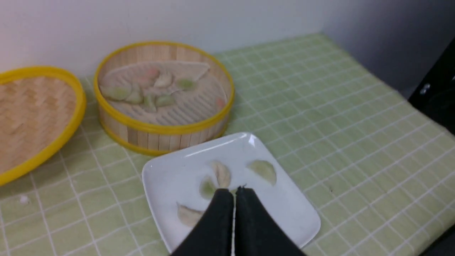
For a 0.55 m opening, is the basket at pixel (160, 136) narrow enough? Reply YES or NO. YES.
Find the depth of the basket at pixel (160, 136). ~20.7 in.
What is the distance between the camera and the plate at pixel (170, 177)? ~20.8 in.
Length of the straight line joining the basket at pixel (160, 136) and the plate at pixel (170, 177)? ~2.8 in.
